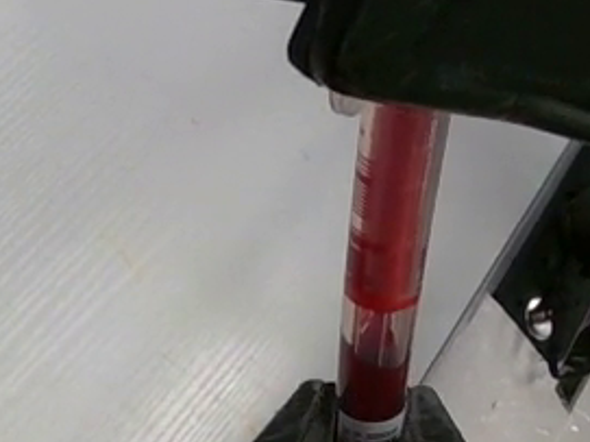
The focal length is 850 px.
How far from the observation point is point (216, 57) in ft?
1.51

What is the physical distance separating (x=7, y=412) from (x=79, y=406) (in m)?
0.03

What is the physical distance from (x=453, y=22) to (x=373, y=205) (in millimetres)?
32

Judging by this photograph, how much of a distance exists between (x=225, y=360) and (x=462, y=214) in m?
0.19

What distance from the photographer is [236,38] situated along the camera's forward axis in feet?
1.54

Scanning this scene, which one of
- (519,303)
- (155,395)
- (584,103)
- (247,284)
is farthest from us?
(519,303)

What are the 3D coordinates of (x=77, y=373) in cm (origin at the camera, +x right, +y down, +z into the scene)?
(-9.6, 6.9, 39.0)

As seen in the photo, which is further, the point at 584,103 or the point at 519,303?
the point at 519,303

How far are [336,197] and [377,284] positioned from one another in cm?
38.3

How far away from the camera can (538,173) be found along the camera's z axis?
1.931 ft

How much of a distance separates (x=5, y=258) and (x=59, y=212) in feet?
0.11

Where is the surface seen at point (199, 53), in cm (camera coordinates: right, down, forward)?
(-4.7, -8.5, 45.6)

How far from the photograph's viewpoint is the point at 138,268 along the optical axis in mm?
416

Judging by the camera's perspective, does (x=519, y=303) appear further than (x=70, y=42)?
Yes

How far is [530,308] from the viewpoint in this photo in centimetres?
55.7

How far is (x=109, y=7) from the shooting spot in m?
0.43

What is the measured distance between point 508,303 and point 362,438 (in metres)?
0.45

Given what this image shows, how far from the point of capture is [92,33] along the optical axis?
0.43 metres

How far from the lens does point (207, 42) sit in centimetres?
46.0

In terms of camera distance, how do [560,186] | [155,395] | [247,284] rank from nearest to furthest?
[155,395]
[247,284]
[560,186]

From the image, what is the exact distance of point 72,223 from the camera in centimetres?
40.3

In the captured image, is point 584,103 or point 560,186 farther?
point 560,186

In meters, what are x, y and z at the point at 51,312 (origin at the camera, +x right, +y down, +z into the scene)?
(-0.106, 0.041, 0.390)
